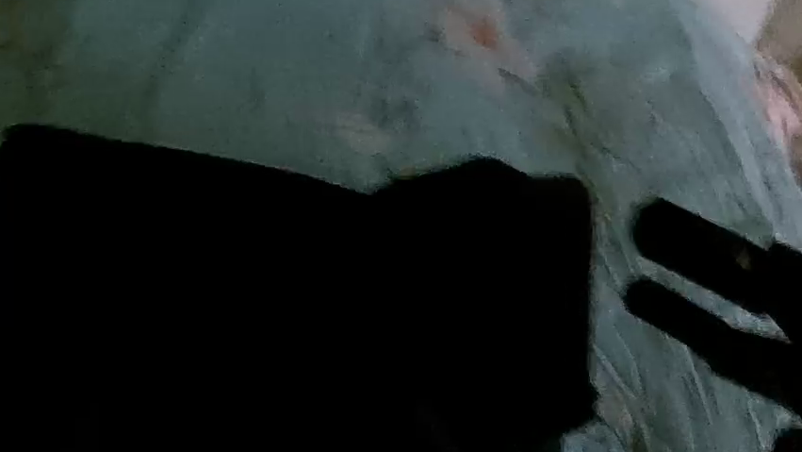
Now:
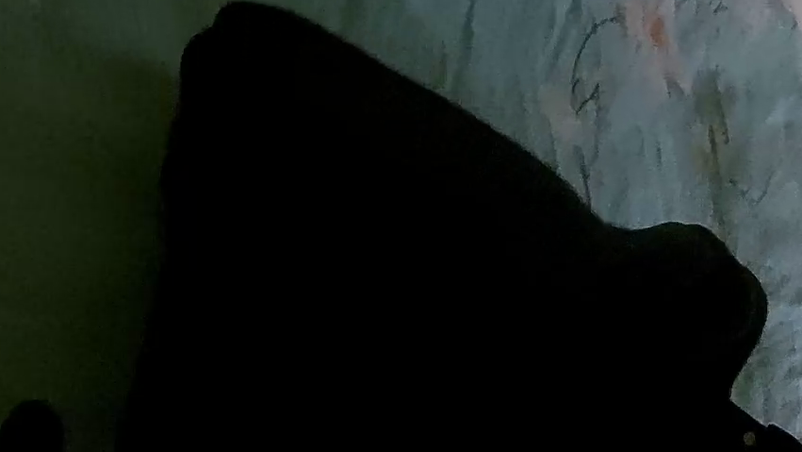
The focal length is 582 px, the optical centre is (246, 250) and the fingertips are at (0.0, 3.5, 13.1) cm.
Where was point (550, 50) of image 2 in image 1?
[350, 83]
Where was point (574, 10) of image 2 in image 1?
[377, 43]
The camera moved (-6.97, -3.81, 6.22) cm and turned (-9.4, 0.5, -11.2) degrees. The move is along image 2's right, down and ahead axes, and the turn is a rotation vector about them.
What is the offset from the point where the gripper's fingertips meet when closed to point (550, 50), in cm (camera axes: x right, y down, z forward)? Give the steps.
In image 1: (350, 83)
Lens distortion: too large to triangulate
Depth ~ 23.3 cm
Right of the camera ~ 14.2 cm
Down from the camera ~ -9.3 cm
Offset = (right, down, depth) - fingertips = (14.2, -9.3, 23.3) - (0.0, 3.5, 13.1) = (14.2, -12.8, 10.2) cm
Would the fingertips close on that exact spot? no
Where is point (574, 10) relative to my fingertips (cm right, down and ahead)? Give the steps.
In image 1: (377, 43)
Lens distortion: too large to triangulate
Depth ~ 24.9 cm
Right of the camera ~ 17.0 cm
Down from the camera ~ -12.5 cm
Offset = (right, down, depth) - fingertips = (17.0, -12.5, 24.9) - (0.0, 3.5, 13.1) = (17.0, -16.0, 11.8) cm
Would the fingertips close on that exact spot? no
